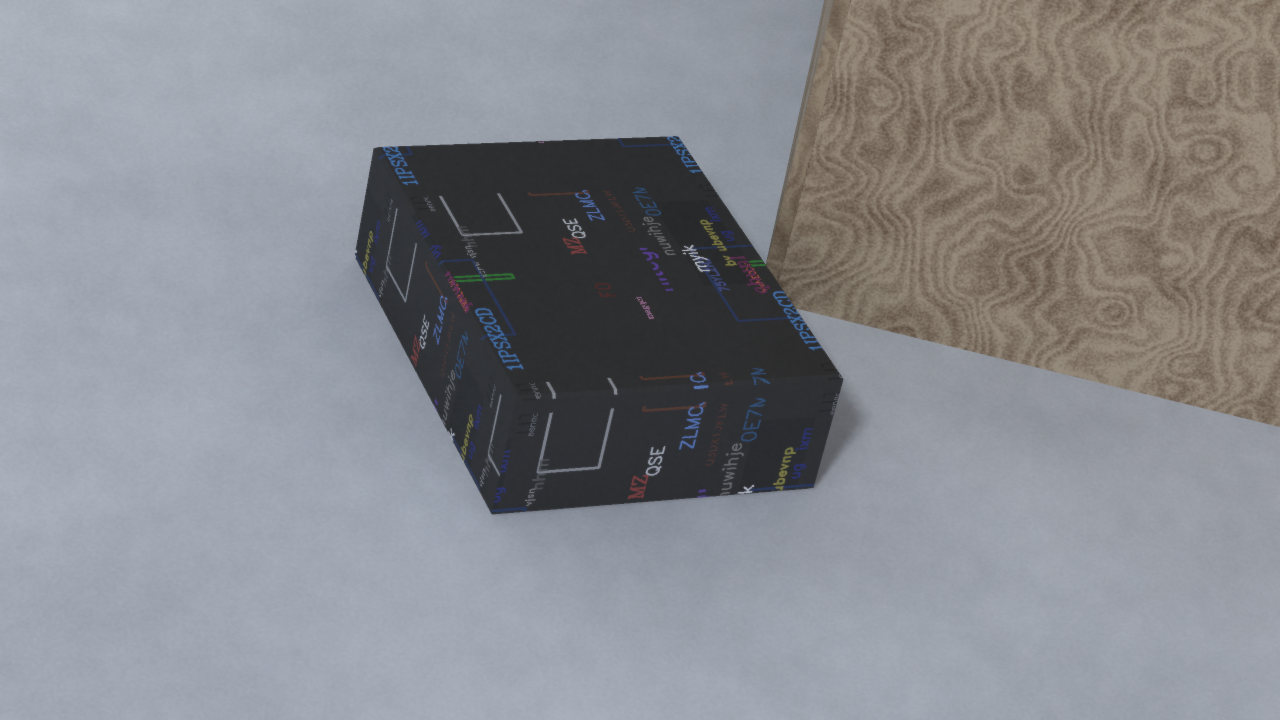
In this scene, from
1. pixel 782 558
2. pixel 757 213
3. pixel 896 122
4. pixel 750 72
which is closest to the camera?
pixel 782 558

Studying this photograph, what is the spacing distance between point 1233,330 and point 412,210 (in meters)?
0.18

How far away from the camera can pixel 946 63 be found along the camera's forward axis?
747mm

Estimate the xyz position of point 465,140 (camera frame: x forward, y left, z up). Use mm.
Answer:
(817, 40, 51)

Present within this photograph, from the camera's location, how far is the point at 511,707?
654mm

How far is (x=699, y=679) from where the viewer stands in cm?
67.2

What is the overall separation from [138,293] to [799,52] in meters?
0.21

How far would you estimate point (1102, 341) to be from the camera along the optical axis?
779 mm

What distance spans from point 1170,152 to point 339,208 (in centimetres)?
18.3

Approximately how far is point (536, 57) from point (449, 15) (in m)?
0.03

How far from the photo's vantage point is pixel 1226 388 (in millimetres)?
781

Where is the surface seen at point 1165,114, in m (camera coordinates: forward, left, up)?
(0.746, -0.111, 0.052)

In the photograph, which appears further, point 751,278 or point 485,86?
point 485,86

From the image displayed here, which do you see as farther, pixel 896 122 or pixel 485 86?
pixel 485 86

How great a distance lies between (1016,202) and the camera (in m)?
0.76

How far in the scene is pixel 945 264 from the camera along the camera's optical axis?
774mm

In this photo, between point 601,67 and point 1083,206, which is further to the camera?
point 601,67

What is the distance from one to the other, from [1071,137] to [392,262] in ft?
0.48

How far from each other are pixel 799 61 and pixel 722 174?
64mm

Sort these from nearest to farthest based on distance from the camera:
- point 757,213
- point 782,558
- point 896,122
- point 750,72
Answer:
1. point 782,558
2. point 896,122
3. point 757,213
4. point 750,72

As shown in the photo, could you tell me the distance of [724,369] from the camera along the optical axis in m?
0.71

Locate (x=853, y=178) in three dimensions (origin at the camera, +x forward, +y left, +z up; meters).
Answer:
(0.766, -0.046, 0.039)

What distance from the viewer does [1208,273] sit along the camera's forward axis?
766 mm
